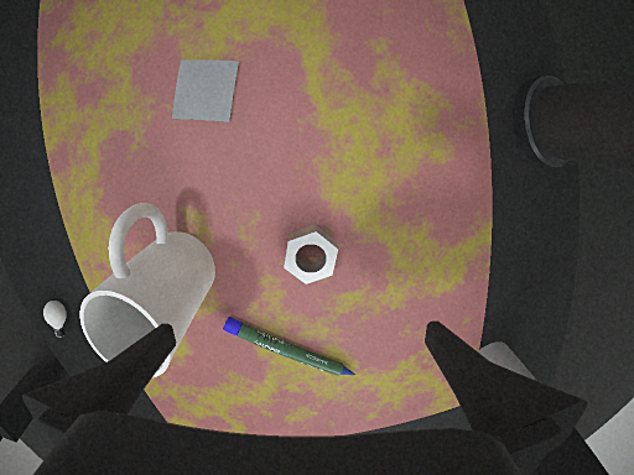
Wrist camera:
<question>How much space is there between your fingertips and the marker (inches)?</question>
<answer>Roughly 6.4 in</answer>
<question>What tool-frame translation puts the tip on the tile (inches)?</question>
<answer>Left by 3.0 in, up by 5.2 in, forward by 4.6 in</answer>
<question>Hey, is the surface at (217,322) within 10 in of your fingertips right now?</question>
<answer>Yes</answer>
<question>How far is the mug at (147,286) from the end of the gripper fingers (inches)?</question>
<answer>Roughly 3.9 in</answer>
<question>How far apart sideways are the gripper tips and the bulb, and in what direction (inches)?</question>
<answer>Left by 11.2 in</answer>
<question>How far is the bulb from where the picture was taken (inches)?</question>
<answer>Roughly 9.0 in</answer>
